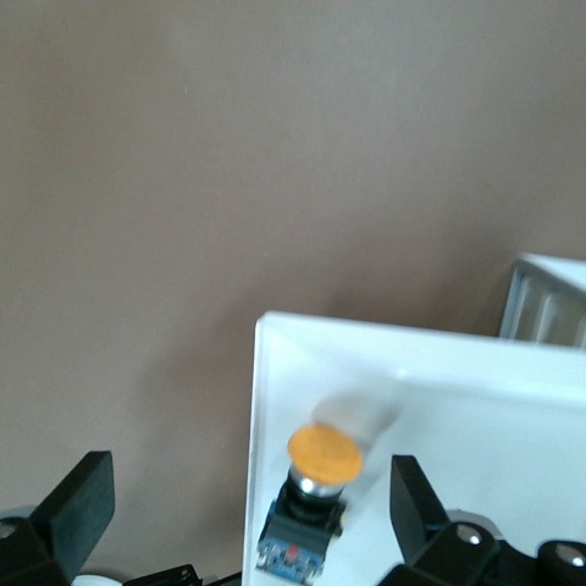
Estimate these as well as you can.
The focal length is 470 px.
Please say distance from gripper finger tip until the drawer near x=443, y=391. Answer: 9.6 centimetres
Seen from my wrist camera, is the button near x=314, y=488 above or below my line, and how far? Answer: down by 4.5 centimetres
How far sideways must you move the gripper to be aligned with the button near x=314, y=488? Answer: right by 2.5 centimetres
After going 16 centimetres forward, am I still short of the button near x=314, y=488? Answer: no
